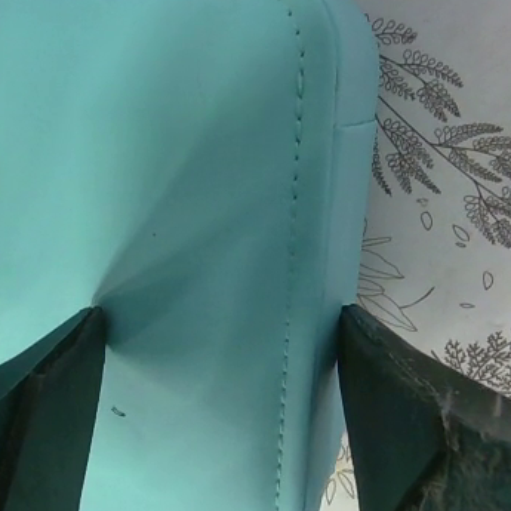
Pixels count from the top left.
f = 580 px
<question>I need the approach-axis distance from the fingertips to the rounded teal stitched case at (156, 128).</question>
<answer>Approx. 0.7 in.</answer>
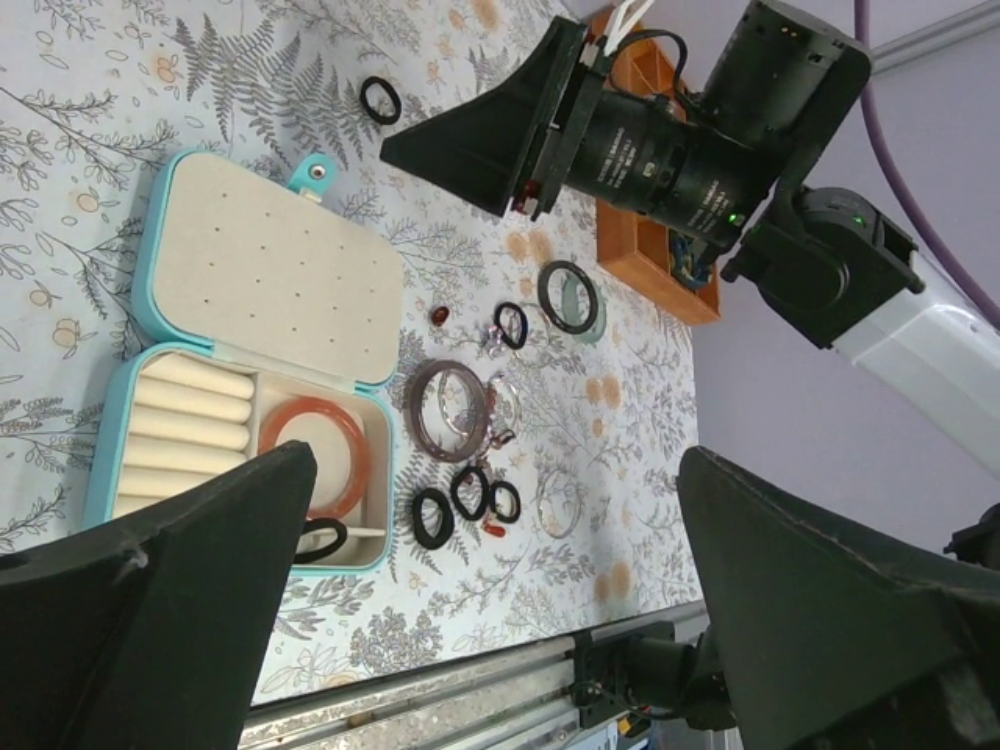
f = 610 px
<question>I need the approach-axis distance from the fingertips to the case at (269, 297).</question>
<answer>Approx. 6.8 in.</answer>
